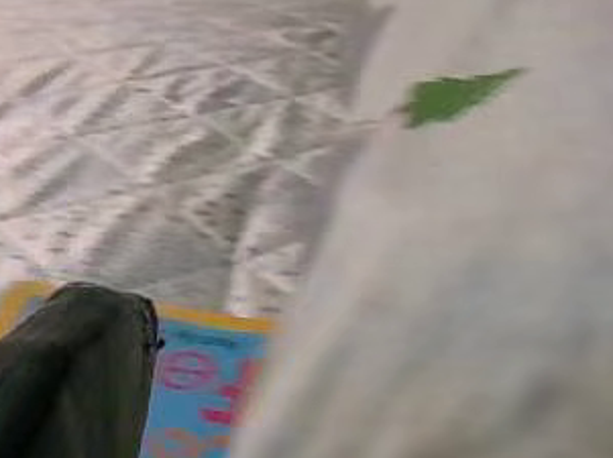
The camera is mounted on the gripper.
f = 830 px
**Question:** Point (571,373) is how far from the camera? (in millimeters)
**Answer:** The camera is 197 mm from point (571,373).

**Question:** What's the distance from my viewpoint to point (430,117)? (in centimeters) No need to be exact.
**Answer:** It's about 29 cm away.

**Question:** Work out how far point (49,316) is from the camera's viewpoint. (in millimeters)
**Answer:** About 84 mm from the camera.

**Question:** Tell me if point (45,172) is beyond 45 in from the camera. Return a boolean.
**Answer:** False

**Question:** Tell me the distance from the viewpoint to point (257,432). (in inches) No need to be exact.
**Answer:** Approximately 9 in.

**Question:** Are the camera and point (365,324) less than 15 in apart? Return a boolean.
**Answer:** True

